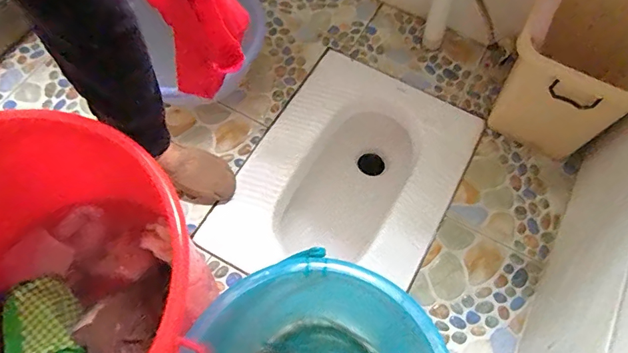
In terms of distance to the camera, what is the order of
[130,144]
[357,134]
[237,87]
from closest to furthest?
[130,144] < [237,87] < [357,134]

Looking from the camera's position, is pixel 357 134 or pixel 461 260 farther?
pixel 357 134

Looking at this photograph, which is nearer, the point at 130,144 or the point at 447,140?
the point at 130,144

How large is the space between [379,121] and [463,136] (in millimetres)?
278

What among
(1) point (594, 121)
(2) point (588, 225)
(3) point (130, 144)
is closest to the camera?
(3) point (130, 144)

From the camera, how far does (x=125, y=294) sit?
661 millimetres

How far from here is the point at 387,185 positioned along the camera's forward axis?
43.48 inches

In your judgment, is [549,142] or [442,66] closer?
[549,142]

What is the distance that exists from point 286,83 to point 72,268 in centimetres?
57.7

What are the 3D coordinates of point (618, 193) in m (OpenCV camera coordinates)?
(0.586, 0.032, 0.783)

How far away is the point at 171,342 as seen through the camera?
43.7 centimetres

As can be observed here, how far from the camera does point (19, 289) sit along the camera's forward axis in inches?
25.40

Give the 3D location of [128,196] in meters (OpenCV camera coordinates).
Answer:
(-0.292, 0.031, 0.704)

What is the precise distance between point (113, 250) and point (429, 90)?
74.0 cm

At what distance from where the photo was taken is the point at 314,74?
1038 millimetres

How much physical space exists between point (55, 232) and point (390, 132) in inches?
30.56

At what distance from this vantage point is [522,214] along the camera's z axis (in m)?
0.866

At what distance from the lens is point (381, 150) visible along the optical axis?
44.58 inches

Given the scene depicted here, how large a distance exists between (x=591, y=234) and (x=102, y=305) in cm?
87.8

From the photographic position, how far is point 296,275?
54.6 cm

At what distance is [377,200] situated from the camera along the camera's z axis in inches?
43.03

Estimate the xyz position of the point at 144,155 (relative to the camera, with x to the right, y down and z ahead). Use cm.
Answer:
(-19.1, -2.4, 50.3)

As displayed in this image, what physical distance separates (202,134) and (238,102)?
11.0cm
